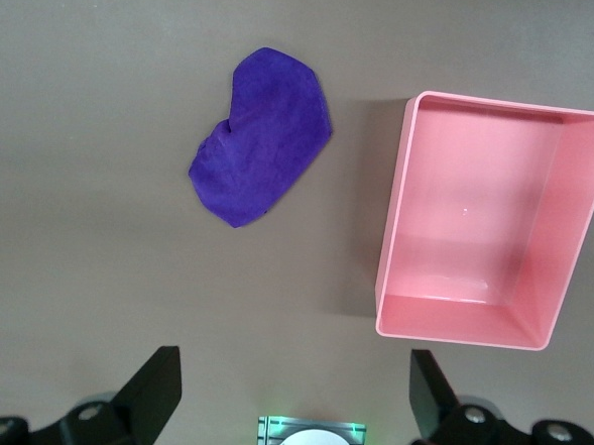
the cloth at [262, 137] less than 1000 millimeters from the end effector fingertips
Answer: yes
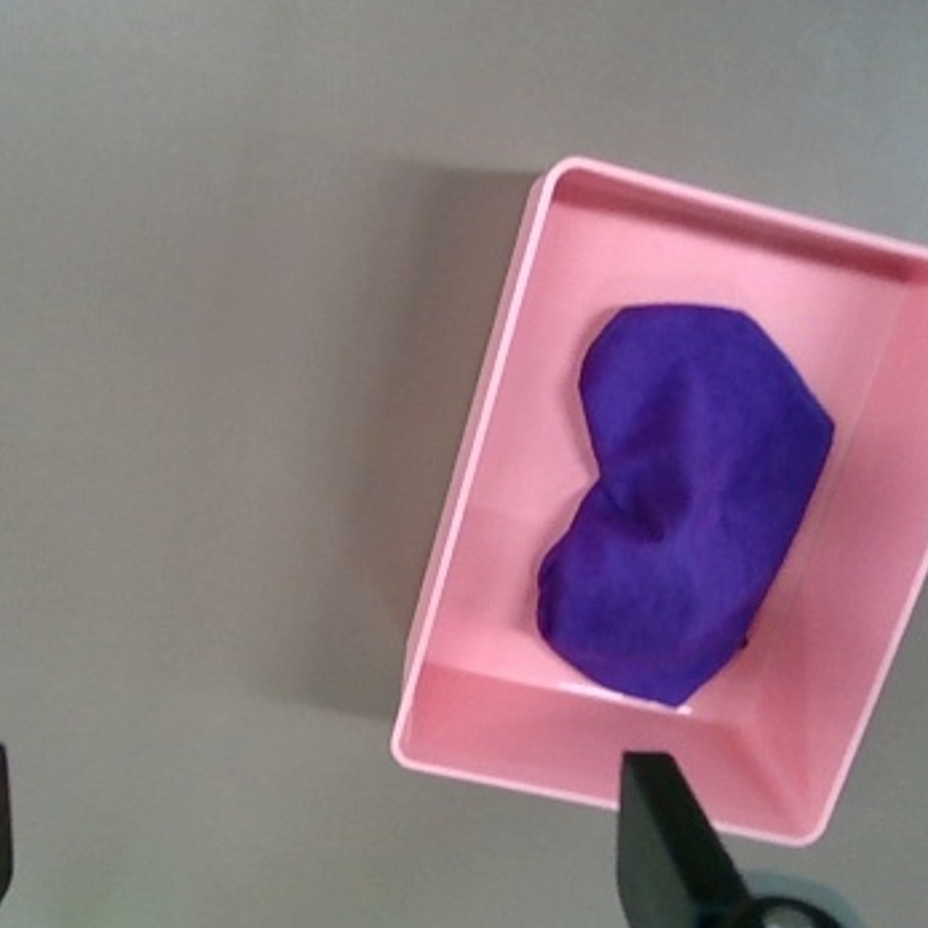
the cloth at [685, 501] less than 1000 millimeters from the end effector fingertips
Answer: yes
